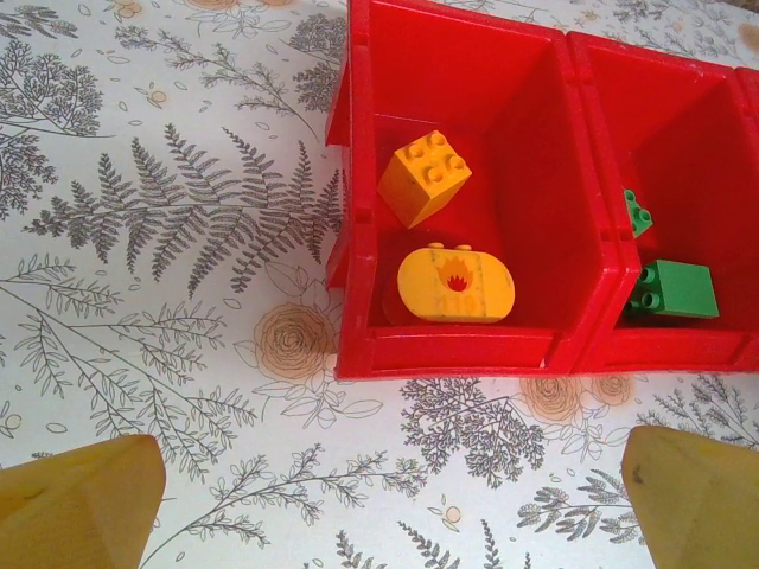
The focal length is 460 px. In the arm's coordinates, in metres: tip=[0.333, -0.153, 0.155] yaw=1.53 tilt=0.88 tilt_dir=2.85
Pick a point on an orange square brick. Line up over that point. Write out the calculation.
Orange square brick: at (425, 176)
Going straight down, the gripper lands at: (306, 466)
Offset right in the image ≈ 0.048 m
Offset up in the image ≈ 0.138 m
Image right, in the arm's axes = (cos(yaw), sin(yaw)) = (cos(1.53), sin(1.53)) = (0.041, 0.999)
Image up, in the arm's axes = (-sin(yaw), cos(yaw)) = (-0.999, 0.041)
Move = offset right · image right + offset up · image up = 0.048 · (0.041, 0.999) + 0.138 · (-0.999, 0.041) = (-0.136, 0.054) m
Target = tip + move = (0.333, -0.153) + (-0.136, 0.054) = (0.197, -0.099) m
Distance to move = √((-0.136)² + 0.054²) = 0.146 m
Already lined up (within 0.02 m)? 0.146 ≥ 0.02, so no
